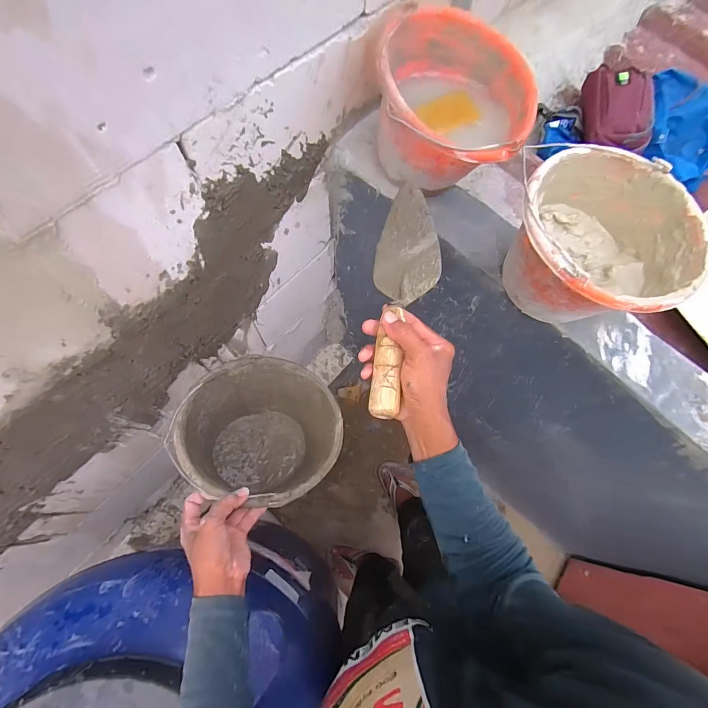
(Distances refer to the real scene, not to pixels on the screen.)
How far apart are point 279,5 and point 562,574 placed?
5.515 feet

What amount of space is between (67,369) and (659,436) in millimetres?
894

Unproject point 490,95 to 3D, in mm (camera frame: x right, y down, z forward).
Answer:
(213, -403, 548)

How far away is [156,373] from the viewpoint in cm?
63.4

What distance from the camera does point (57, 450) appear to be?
558 mm

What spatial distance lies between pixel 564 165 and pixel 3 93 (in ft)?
1.984

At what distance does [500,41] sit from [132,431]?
2.981ft

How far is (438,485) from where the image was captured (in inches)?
15.09

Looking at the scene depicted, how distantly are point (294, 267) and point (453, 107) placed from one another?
41.0 centimetres

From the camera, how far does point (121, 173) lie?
371 mm

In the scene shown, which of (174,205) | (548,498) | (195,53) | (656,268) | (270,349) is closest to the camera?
(195,53)

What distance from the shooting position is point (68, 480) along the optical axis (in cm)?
63.4

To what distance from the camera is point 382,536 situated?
4.320ft

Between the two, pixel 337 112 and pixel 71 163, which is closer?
pixel 71 163

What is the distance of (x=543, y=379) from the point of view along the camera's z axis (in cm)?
69.8

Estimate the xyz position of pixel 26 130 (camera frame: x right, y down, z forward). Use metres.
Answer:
(-0.273, -0.186, 0.293)

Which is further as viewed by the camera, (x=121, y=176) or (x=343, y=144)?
(x=343, y=144)

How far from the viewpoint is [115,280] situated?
0.445 meters

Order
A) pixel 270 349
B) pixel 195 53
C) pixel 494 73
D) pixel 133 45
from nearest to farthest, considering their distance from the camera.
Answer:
pixel 133 45
pixel 195 53
pixel 494 73
pixel 270 349

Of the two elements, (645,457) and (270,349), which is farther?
(270,349)

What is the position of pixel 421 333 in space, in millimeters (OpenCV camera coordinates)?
(79, -24, 409)

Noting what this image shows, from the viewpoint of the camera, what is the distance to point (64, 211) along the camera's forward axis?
0.352 meters

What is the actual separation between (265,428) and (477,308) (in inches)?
18.70
